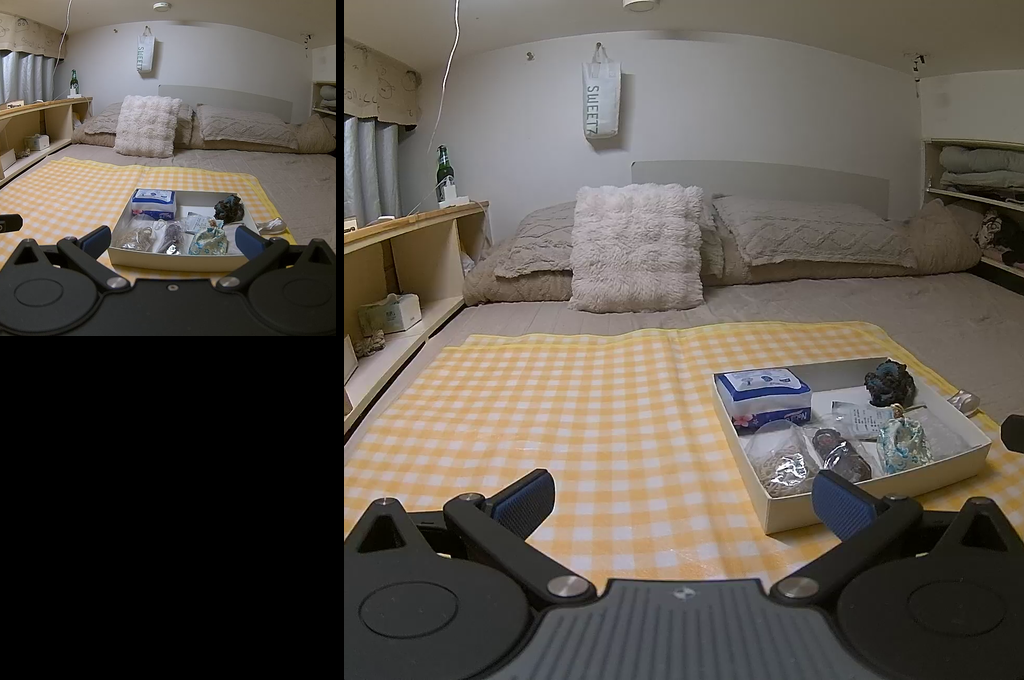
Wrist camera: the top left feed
(1) narrower than 5 centimetres, the blue tissue pack at 154,204?
Solution: No
(2) What is the true length of the blue tissue pack at 154,204, not its size in pixels?
Solution: 12.1 centimetres
(3) Depth reading at the blue tissue pack at 154,204?
Solution: 50.3 centimetres
(4) Work out how far the shallow white box at 170,262 is from the camera's viewpoint.
Solution: 33.8 centimetres
